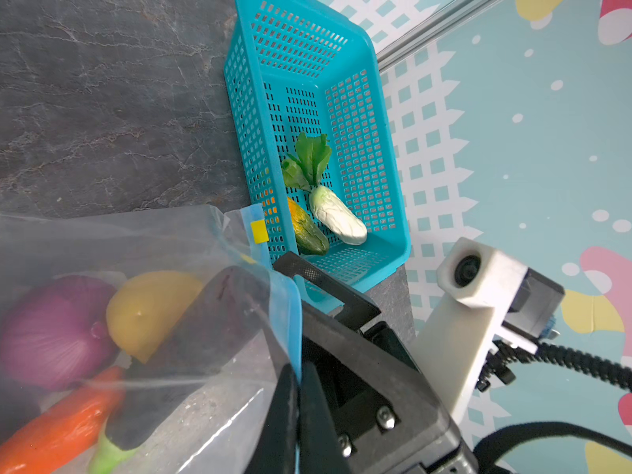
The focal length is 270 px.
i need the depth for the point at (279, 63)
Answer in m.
0.391 m or so.
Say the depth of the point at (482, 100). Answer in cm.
56.0 cm.
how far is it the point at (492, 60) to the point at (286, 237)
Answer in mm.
That's roughly 563 mm.
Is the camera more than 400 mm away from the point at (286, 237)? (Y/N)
N
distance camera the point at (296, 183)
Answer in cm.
39.4 cm or so.
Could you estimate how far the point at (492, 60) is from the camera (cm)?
53.9 cm, roughly.
